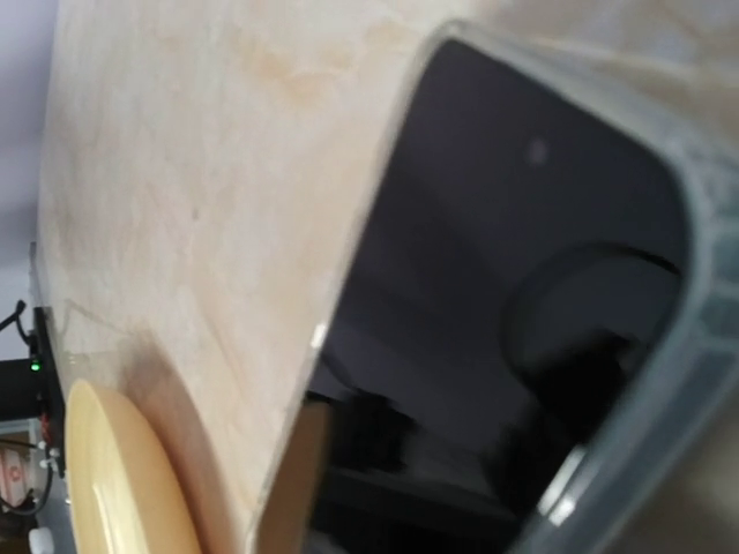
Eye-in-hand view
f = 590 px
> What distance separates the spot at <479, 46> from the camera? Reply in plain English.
Looks like 97 millimetres.
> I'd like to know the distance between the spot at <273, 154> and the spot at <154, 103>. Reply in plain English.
approx 118 millimetres
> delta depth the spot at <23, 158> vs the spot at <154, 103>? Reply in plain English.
381 millimetres farther.
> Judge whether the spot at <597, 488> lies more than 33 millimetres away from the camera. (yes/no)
yes
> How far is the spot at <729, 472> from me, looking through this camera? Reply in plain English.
Close to 66 millimetres.
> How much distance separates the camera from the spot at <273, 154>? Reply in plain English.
The camera is 158 millimetres from the spot at <273, 154>.
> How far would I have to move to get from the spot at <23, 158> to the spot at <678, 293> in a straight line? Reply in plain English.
Close to 725 millimetres.
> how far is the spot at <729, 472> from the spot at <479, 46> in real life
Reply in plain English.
That's roughly 76 millimetres.
